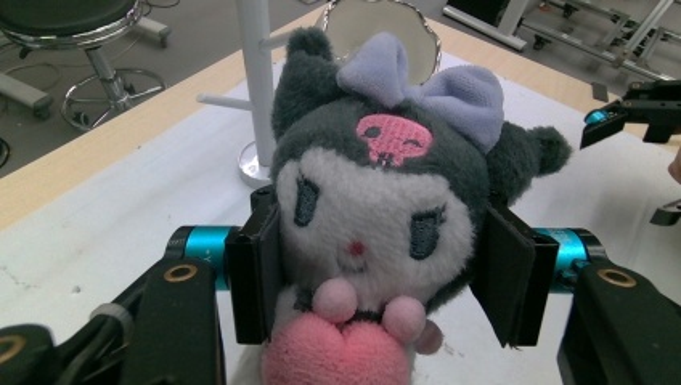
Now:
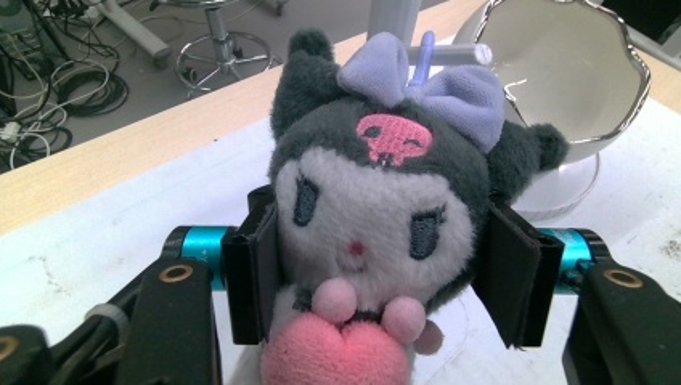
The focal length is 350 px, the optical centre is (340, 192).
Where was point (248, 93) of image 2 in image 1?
[157, 109]
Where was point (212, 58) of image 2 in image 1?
[103, 98]
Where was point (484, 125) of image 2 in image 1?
moved
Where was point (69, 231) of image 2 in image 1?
[22, 242]
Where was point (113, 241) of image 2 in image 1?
[67, 240]
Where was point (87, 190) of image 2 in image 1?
[25, 212]
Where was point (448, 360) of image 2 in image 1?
hidden
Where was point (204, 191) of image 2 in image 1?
[140, 187]
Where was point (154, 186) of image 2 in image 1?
[93, 192]
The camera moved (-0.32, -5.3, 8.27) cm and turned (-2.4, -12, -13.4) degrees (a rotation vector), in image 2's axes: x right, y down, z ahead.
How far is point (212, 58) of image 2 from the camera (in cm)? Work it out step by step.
In image 1: (103, 98)
Lens distortion: small
Corrected for the turn = (103, 98) rotated by (2.4, 12, 13.4) degrees = (221, 53)
Shift in x = 221 - 212 = 9 px, too small to triangulate
Estimated depth ~ 121.4 cm
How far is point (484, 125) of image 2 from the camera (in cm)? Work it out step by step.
In image 1: it moved, so can't triangulate
Estimated depth ~ 8.3 cm
